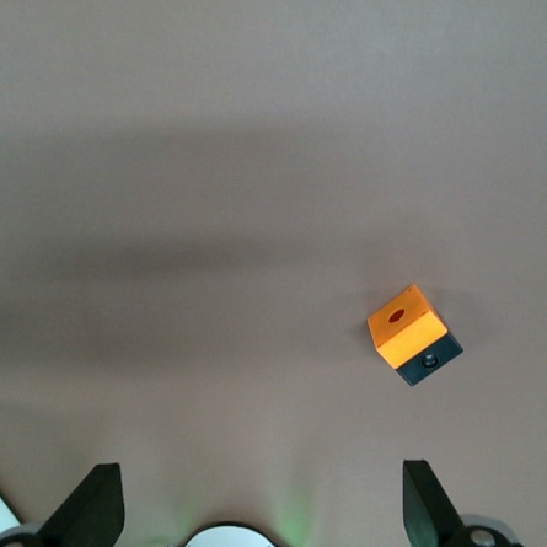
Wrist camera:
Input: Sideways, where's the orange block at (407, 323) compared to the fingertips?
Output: 13.5 cm to the right
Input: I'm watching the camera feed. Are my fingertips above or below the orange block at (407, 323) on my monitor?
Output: below
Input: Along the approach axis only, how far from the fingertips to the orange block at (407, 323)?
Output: approx. 34.3 cm
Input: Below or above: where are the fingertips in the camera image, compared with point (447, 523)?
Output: above
